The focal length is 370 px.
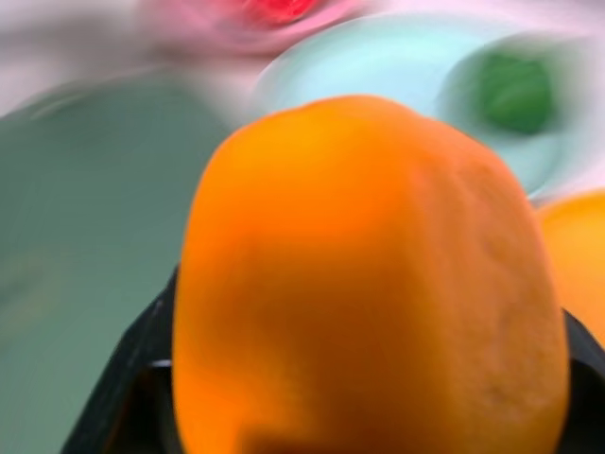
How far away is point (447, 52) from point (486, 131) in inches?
3.89

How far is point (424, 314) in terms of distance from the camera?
63 millimetres

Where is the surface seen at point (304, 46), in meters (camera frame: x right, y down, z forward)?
(0.005, -0.143, 0.297)

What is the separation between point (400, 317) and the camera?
6.3cm

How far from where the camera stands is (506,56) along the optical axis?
210 mm

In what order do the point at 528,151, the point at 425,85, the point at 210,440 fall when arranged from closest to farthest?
1. the point at 210,440
2. the point at 528,151
3. the point at 425,85

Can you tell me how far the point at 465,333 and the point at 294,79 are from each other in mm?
251

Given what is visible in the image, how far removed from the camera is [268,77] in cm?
28.5

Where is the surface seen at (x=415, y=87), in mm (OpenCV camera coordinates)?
(85, -100, 270)

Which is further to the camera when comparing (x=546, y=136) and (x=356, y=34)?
(x=356, y=34)

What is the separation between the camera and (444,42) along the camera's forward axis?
293 millimetres

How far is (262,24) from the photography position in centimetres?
32.0

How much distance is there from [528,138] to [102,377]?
9.71 inches

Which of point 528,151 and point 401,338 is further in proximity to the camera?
point 528,151

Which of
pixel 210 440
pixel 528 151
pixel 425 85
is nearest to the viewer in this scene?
pixel 210 440

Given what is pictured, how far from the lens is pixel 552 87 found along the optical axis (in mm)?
213

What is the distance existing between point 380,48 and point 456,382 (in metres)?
0.292

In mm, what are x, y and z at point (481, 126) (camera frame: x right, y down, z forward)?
(115, -62, 233)

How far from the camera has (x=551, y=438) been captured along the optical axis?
0.201 ft

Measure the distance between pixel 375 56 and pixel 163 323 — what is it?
0.285 m

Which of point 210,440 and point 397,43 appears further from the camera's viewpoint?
point 397,43

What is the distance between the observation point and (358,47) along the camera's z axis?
29.6 centimetres
